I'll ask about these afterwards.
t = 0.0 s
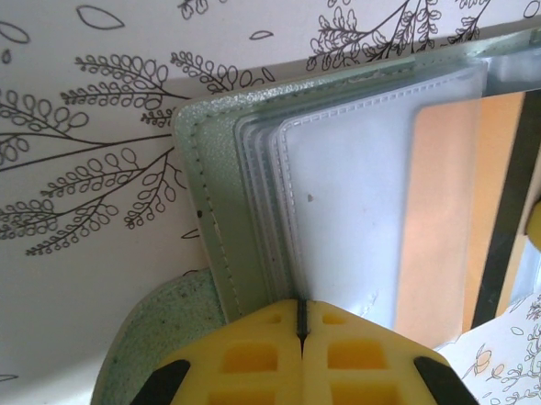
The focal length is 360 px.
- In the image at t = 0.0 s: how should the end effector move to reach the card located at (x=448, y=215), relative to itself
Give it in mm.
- Right: 42 mm, up: 21 mm, forward: 18 mm.
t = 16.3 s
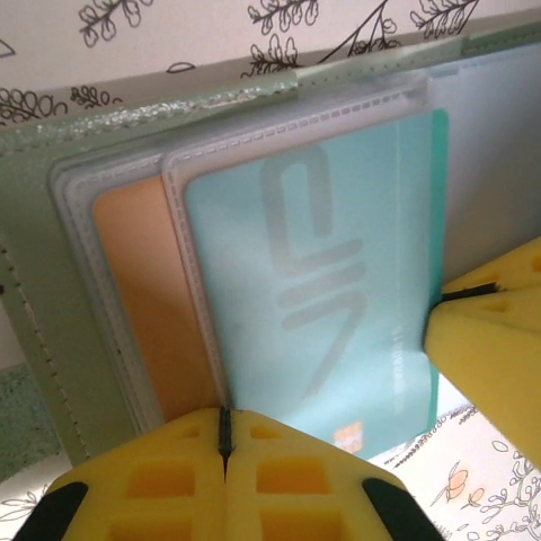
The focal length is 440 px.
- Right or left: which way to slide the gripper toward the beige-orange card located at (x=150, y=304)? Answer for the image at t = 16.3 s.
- Left.
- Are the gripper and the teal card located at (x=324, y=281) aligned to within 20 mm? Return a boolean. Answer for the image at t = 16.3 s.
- False
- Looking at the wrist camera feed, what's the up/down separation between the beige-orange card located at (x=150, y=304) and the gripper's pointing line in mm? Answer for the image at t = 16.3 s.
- Up: 33 mm.
